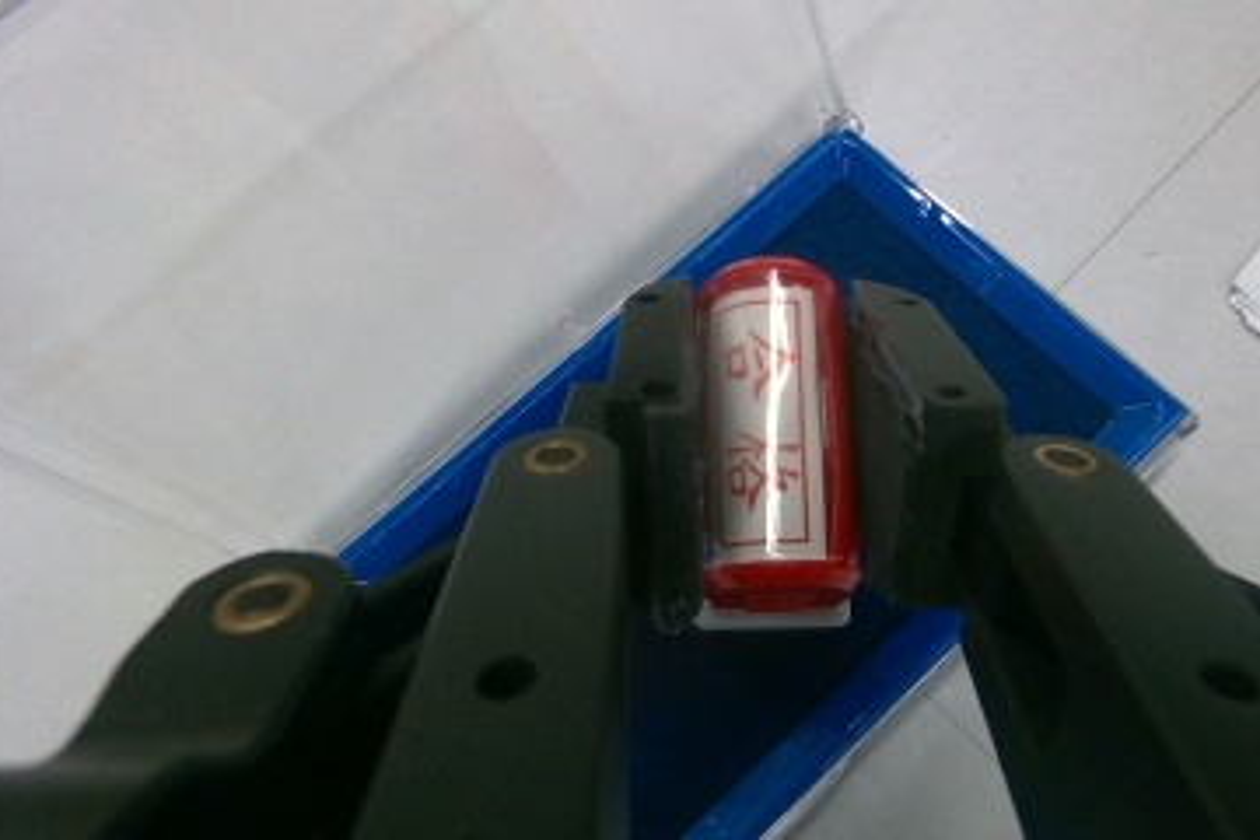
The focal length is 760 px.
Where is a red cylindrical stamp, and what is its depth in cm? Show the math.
Position in the image: (782, 498)
Opposite edges: (773, 260), (783, 609)
Span in pixels = sqrt((783 - 773)^2 + (609 - 260)^2) = 349 px
Physical span ≈ 4.9 cm
Depth = focal length * physical span / span in pixels = 760 * 4.9 / 349 = 10.7 cm
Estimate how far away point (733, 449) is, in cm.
10.2
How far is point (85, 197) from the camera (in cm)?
18.6
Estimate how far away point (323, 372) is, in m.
0.17
